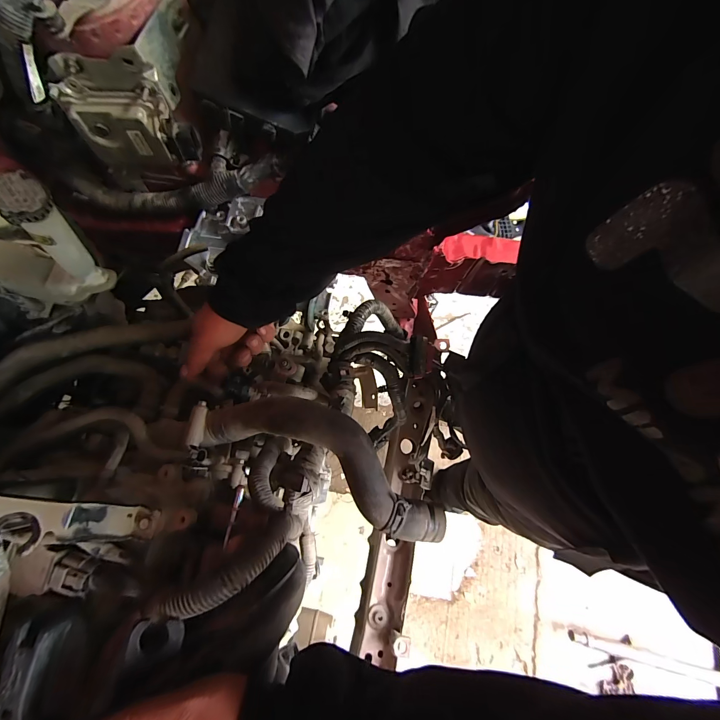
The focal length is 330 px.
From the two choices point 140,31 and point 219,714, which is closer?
point 219,714

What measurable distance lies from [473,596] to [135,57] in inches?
63.02

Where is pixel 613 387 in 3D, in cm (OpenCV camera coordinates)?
(13.8, 1.5, 18.8)

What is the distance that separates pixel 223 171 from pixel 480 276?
0.478 meters

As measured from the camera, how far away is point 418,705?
229 millimetres

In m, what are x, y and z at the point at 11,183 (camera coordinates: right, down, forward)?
(-0.248, -0.125, 0.224)

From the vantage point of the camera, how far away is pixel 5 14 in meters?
0.316

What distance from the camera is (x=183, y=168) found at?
20.86 inches

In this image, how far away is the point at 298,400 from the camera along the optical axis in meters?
0.361

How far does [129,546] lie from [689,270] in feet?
1.356

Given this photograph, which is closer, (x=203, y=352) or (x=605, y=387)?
(x=605, y=387)

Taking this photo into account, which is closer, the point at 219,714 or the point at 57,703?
the point at 219,714

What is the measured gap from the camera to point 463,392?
381 millimetres

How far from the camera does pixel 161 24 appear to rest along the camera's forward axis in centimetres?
38.6

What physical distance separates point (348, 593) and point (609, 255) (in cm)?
130.3

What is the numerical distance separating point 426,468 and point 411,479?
60 mm

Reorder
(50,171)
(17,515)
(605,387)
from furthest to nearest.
(50,171) > (17,515) > (605,387)

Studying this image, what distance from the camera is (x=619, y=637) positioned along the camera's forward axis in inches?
45.10

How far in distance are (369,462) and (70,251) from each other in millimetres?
347

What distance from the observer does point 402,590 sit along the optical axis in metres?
0.732

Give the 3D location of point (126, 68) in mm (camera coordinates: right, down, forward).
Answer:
(-280, -348, 380)

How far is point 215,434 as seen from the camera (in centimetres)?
40.3

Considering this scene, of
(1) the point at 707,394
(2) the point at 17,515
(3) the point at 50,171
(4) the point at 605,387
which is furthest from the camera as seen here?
(3) the point at 50,171
